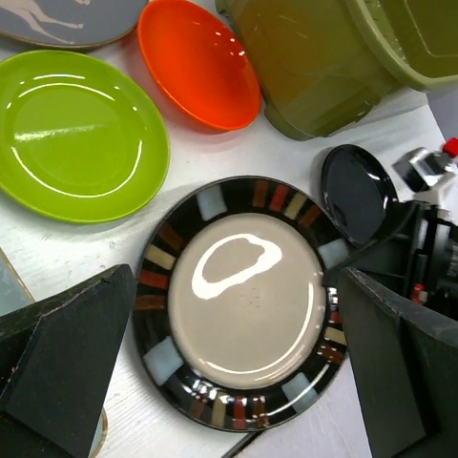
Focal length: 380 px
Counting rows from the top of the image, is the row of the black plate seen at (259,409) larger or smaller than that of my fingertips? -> larger
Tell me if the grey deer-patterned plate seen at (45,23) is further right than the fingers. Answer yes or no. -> no
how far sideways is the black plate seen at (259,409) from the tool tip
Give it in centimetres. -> right 1.6 cm
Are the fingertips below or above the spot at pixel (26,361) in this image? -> above
